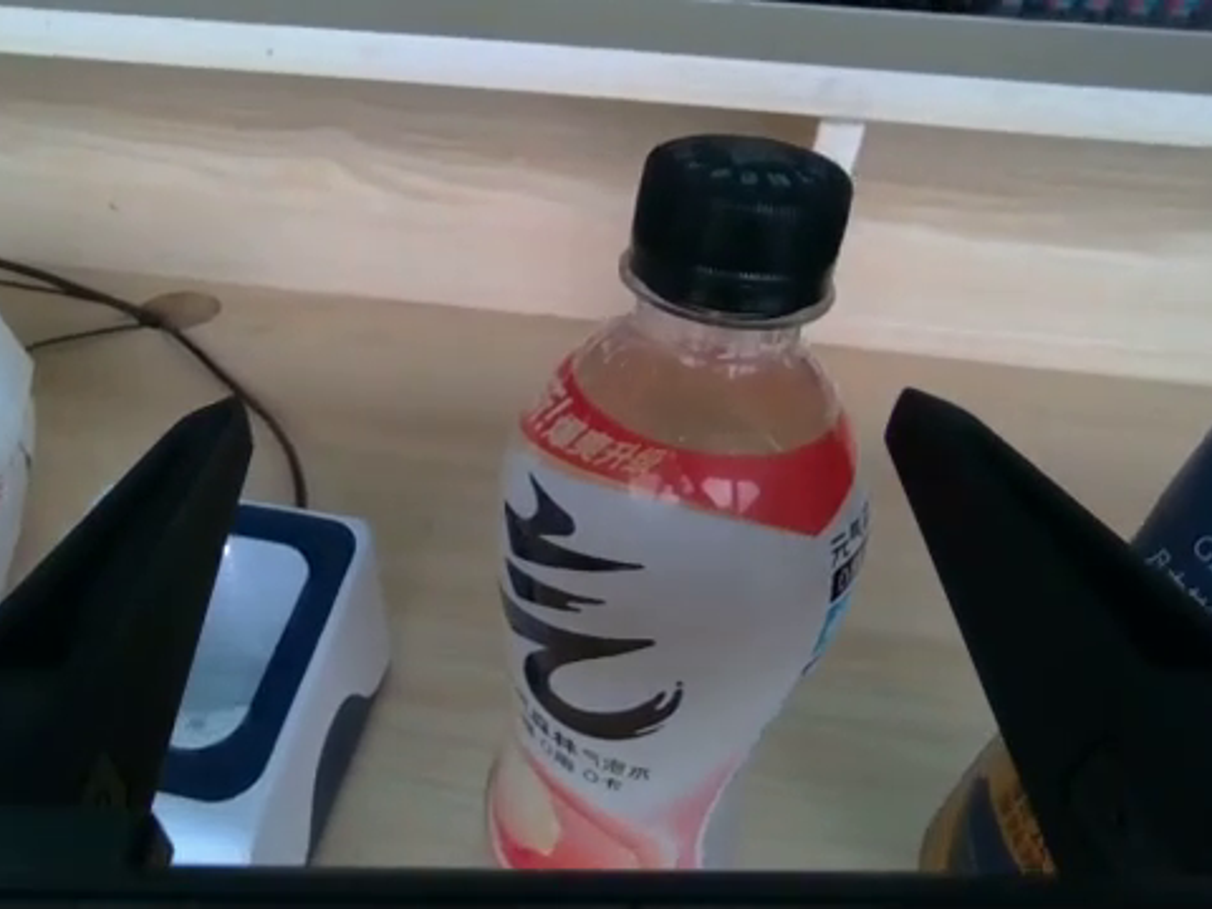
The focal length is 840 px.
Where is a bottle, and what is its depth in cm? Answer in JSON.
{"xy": [683, 516], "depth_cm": 12.2}
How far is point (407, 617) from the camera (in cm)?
32.8
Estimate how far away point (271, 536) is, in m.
0.264
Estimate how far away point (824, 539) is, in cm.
12.8
